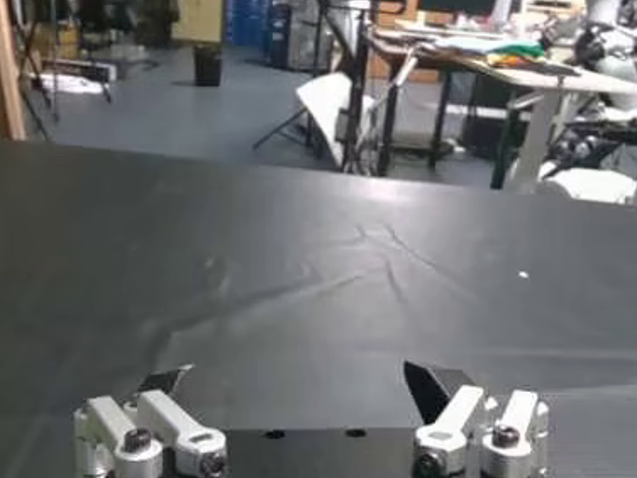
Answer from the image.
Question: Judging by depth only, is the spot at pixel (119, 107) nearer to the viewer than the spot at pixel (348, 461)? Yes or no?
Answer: No.

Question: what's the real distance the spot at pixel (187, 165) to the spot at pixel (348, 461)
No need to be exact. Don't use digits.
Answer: Nineteen inches.

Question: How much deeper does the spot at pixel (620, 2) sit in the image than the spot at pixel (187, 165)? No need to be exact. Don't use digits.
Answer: Seventy-one inches.

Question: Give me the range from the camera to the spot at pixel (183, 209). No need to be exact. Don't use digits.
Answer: Nineteen inches.

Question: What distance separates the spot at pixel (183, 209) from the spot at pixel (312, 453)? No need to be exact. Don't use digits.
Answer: Fourteen inches.

